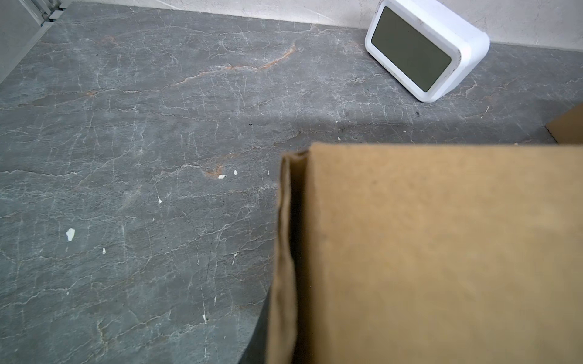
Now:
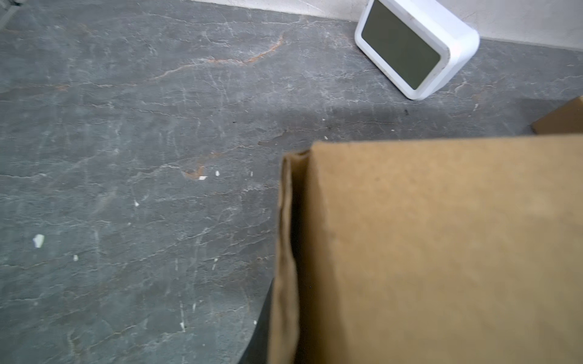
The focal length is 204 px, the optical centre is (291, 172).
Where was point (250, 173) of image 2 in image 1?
[266, 172]
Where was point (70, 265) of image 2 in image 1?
[99, 258]
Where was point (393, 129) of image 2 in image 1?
[405, 130]
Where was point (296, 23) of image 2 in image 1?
[308, 31]
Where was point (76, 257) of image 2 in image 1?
[104, 251]
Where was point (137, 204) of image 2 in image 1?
[160, 201]
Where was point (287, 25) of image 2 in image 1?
[299, 33]
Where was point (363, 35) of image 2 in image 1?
[372, 41]
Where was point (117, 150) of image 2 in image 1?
[141, 151]
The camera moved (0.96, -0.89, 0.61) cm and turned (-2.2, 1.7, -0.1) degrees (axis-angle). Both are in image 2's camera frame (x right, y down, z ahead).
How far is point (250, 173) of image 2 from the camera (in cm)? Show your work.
Match in image 1: (266, 172)
Lens distortion: small
Without the rotation = (266, 172) rotated by (2.2, -1.7, 0.1) degrees = (260, 164)
Shift in x = 260 - 250 = 10 px
Pixels from centre = 260 - 291 = -31 px
Depth = (focal length * move right - pixels from centre * move ahead) / shift = (204 * 0.96 - (-31) * 0.61) / 10 = (195.84 - (-18.91)) / 10 = 214.75 / 10 = 21.5 cm
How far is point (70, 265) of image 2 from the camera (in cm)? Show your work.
Match in image 1: (99, 258)
Lens distortion: small
Without the rotation = (99, 258) rotated by (2.2, -1.7, 0.1) degrees = (90, 251)
Shift in x = 90 - 70 = 20 px
Pixels from centre = 90 - 291 = -201 px
Depth = (focal length * move right - pixels from centre * move ahead) / shift = (204 * 0.96 - (-201) * 0.61) / 20 = (195.84 - (-122.61)) / 20 = 318.45 / 20 = 15.9 cm
